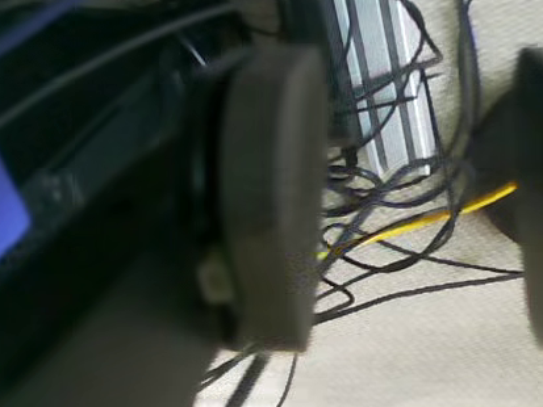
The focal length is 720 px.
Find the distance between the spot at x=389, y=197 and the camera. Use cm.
76.7 cm

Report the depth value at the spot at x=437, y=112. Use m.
0.710 m

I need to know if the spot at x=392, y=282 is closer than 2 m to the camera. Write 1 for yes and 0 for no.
1

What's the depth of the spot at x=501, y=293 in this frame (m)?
0.844 m

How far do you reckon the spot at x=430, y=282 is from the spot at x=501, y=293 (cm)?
8.6 cm

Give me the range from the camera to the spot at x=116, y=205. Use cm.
9.0 cm

